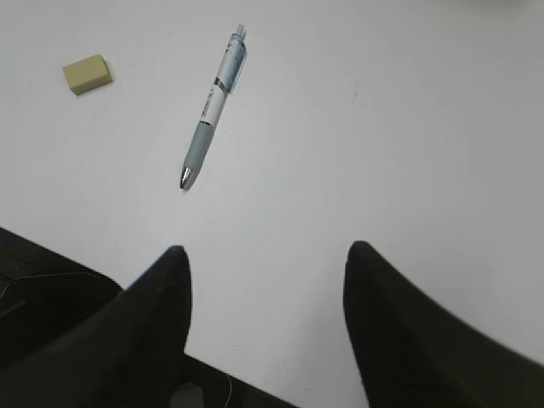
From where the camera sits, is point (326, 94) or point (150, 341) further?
point (326, 94)

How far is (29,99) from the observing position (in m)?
0.337

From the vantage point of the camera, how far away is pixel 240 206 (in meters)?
0.314

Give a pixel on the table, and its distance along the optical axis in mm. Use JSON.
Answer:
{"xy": [409, 127], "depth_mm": 332}

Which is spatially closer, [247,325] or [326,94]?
[247,325]

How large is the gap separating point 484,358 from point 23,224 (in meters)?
0.326

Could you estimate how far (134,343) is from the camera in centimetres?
7.5

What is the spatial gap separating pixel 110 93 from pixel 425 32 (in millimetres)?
266

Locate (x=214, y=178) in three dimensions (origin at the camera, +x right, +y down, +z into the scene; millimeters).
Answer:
(-45, -8, 320)

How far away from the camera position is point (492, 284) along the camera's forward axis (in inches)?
11.87

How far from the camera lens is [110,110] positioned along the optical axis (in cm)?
33.5

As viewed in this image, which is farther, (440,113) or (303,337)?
(440,113)

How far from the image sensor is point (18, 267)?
98.1cm

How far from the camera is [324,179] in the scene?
320 millimetres

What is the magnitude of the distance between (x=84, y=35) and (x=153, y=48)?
6.0cm

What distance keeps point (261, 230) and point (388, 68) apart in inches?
6.71

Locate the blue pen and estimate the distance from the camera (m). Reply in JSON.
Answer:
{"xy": [211, 105], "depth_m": 0.326}

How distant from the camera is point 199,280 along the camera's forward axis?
300mm

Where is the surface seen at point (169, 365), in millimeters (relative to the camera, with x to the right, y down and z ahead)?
(-24, 42, 99)
